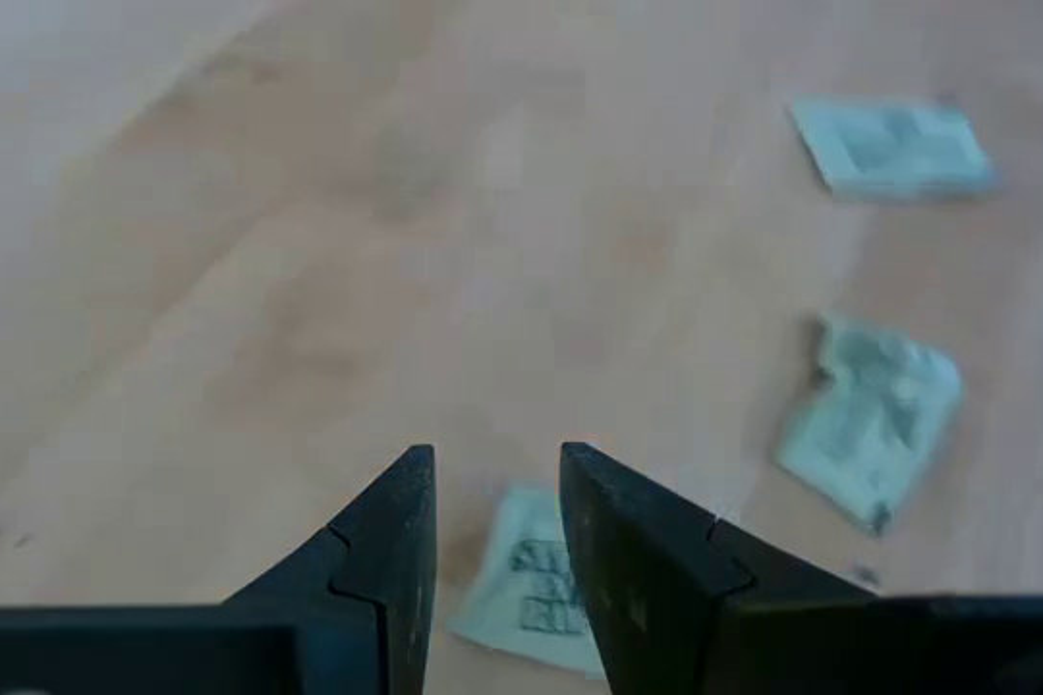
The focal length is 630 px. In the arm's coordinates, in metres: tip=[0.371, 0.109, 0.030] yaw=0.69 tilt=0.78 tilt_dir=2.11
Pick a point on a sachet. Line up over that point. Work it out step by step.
Sachet: at (532, 599)
Where the gripper would land: (458, 501)
Gap right in the picture: about 0.015 m
Gap up in the picture: about -0.021 m
Picture right, in the arm's axes = (cos(yaw), sin(yaw)) = (cos(0.69), sin(0.69)) = (0.771, 0.637)
Picture up, in the arm's axes = (-sin(yaw), cos(yaw)) = (-0.637, 0.771)
Move = gap right * picture right + gap up * picture up = 0.015 * (0.771, 0.637) + (-0.021) * (-0.637, 0.771) = (0.025, -0.007) m
New position = tip + move = (0.371, 0.109) + (0.025, -0.007) = (0.396, 0.102) m
Length of the move = sqrt(0.025^2 + (-0.007)^2) = 0.026 m
Lined up before moving (within 0.02 m)? 0.026 >= 0.02, so no
